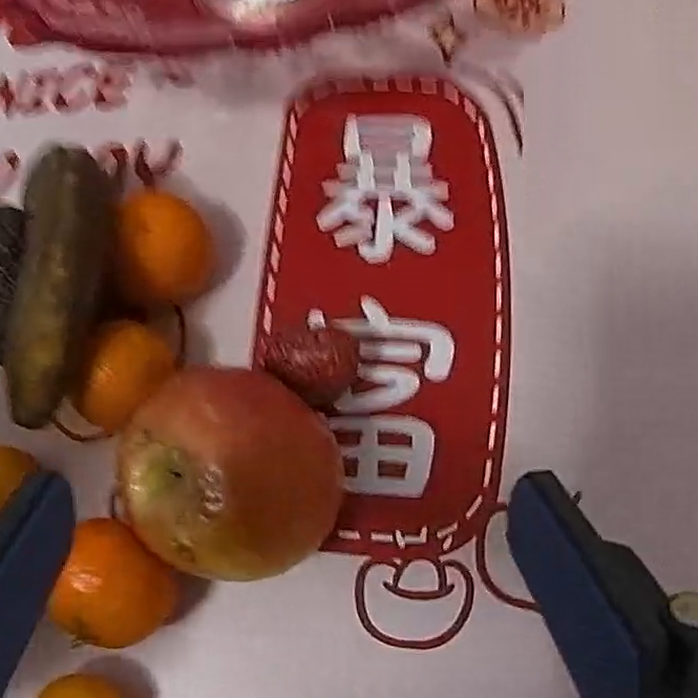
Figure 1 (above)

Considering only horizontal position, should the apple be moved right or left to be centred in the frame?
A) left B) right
B
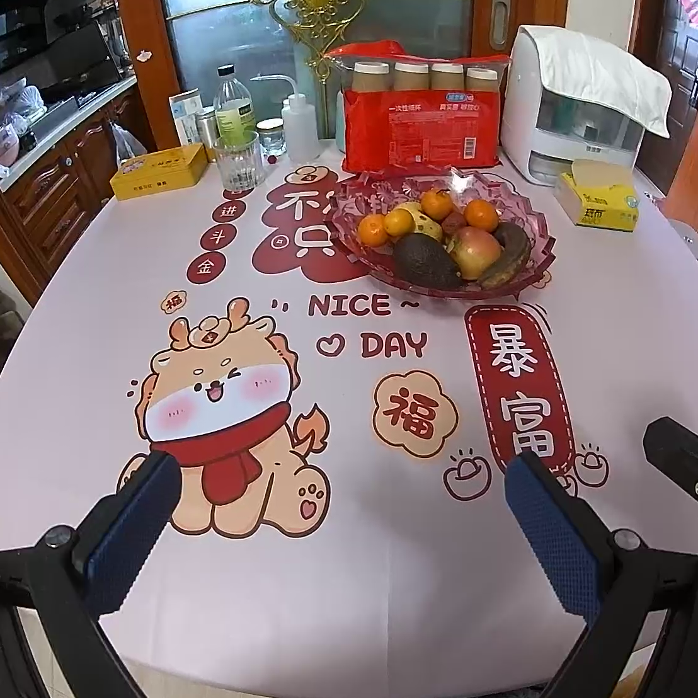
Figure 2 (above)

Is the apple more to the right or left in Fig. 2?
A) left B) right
B
